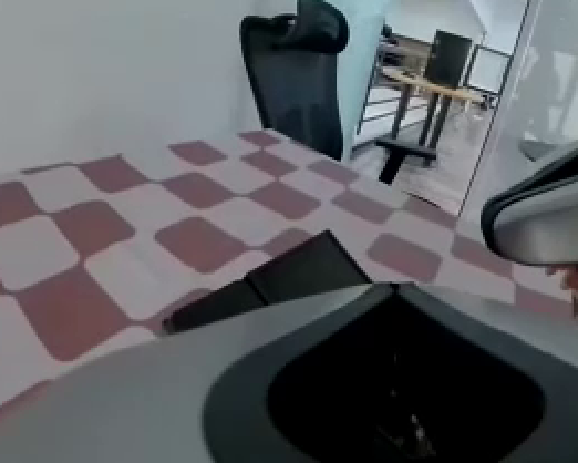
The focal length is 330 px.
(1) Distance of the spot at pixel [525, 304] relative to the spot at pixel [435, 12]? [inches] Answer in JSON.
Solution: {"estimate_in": 137.2}
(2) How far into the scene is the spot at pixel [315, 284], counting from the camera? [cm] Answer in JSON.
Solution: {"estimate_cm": 20.3}
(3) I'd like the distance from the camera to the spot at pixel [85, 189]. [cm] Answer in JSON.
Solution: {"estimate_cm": 39.3}
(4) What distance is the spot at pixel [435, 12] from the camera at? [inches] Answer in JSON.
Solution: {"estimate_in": 104.9}
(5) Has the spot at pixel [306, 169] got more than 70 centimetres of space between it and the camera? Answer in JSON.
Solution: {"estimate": false}
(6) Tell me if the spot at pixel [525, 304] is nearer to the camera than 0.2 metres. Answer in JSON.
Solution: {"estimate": false}
